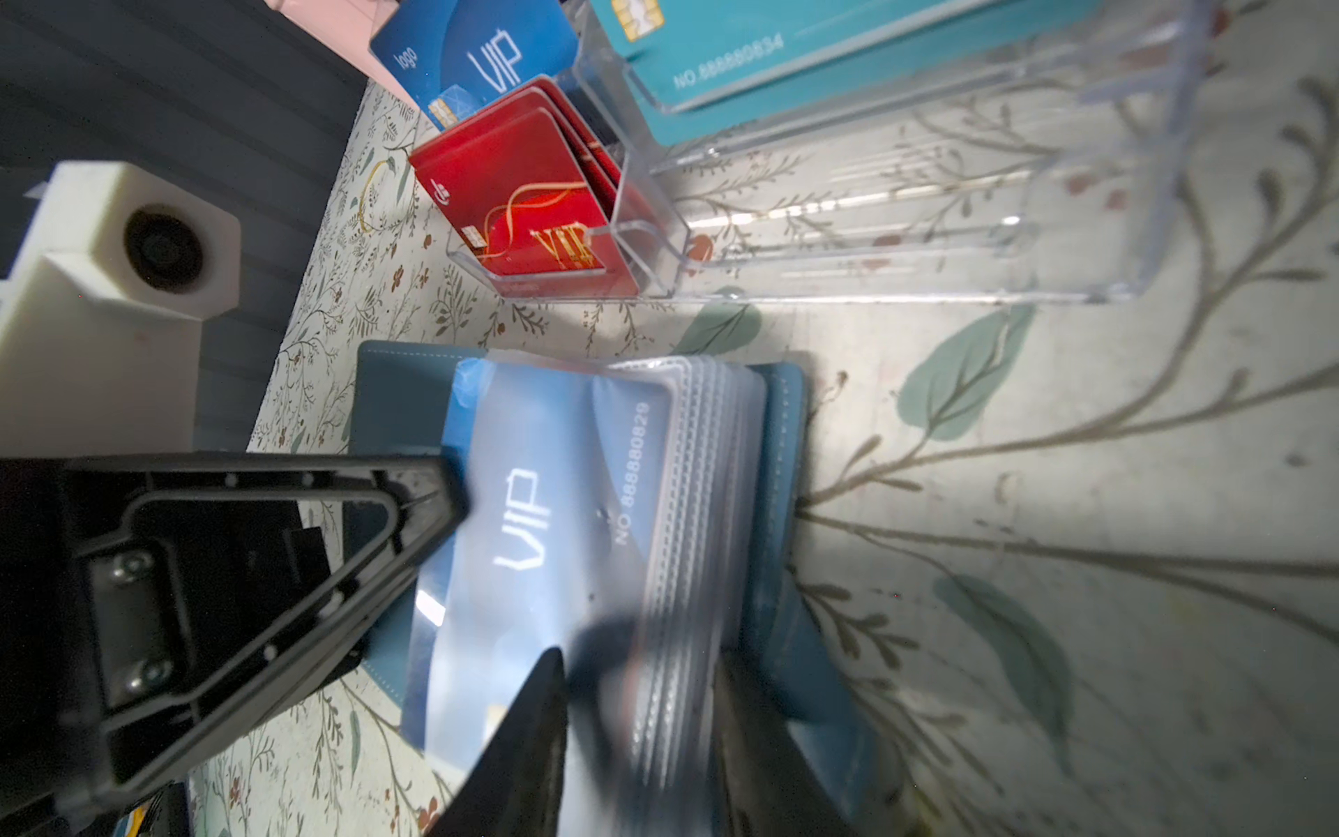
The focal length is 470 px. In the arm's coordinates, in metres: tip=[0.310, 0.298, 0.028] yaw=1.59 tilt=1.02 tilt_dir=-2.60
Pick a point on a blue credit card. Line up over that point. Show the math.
Blue credit card: pixel (462, 50)
Going straight down, the gripper lands at: (640, 676)
Offset right in the picture ≈ -0.033 m
Offset up in the picture ≈ 0.157 m
Picture right, in the arm's axes = (cos(yaw), sin(yaw)) = (cos(1.59), sin(1.59)) = (-0.019, 1.000)
Picture up, in the arm's axes = (-sin(yaw), cos(yaw)) = (-1.000, -0.019)
Move = offset right × picture right + offset up × picture up = -0.033 × (-0.019, 1.000) + 0.157 × (-1.000, -0.019) = (-0.156, -0.036) m
Target = tip + move = (0.310, 0.298) + (-0.156, -0.036) = (0.154, 0.262) m
Length of the move = √((-0.156)² + (-0.036)²) = 0.160 m
Already lined up (within 0.02 m)? 0.160 ≥ 0.02, so no
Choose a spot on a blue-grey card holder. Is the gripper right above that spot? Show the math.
Blue-grey card holder: pixel (420, 390)
Going straight down, the gripper lands at: (640, 676)
Offset right in the picture ≈ -0.064 m
Offset up in the picture ≈ 0.068 m
Picture right, in the arm's axes = (cos(yaw), sin(yaw)) = (cos(1.59), sin(1.59)) = (-0.019, 1.000)
Picture up, in the arm's axes = (-sin(yaw), cos(yaw)) = (-1.000, -0.019)
Move = offset right × picture right + offset up × picture up = -0.064 × (-0.019, 1.000) + 0.068 × (-1.000, -0.019) = (-0.067, -0.065) m
Target = tip + move = (0.310, 0.298) + (-0.067, -0.065) = (0.243, 0.233) m
Length of the move = √((-0.067)² + (-0.065)²) = 0.093 m
Lined up (within 0.02 m)? 0.093 ≥ 0.02, so no
